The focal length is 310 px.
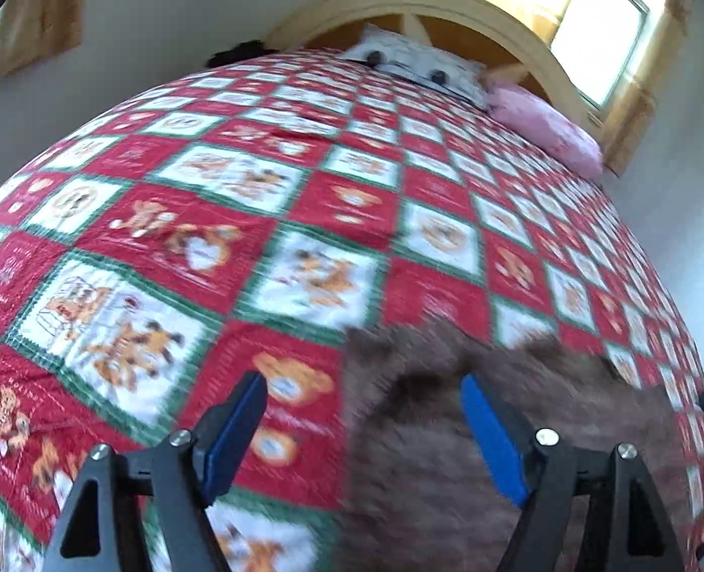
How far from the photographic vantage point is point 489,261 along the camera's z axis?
0.284m

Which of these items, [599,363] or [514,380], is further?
[599,363]

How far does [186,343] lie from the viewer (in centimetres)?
15.9

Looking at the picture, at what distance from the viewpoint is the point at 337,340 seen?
190 millimetres

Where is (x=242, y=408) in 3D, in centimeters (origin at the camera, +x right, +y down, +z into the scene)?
(-3.4, 3.7, 8.5)

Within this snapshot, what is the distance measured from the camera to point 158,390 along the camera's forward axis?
0.443ft

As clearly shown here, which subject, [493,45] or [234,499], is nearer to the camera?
[234,499]

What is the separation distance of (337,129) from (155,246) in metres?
0.333

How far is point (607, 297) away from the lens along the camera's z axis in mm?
345

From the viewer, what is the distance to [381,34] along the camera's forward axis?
3.436 feet

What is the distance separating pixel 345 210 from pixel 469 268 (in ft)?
0.409

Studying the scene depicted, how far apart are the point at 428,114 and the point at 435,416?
701mm

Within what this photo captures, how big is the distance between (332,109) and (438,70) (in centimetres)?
82.1

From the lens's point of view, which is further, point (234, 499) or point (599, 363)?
point (599, 363)

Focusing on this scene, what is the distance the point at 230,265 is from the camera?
8.07 inches

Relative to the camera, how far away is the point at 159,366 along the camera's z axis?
0.144 meters

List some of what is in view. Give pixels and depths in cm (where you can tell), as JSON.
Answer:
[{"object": "brown knitted sweater", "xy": [471, 455], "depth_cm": 14.4}, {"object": "pink pillow", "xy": [547, 122], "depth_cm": 94.2}, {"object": "bright window", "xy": [603, 37]}, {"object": "patterned pillow", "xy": [421, 65], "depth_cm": 98.1}]

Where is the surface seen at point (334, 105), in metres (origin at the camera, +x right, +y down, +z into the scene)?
(-0.036, -0.343, 0.514)
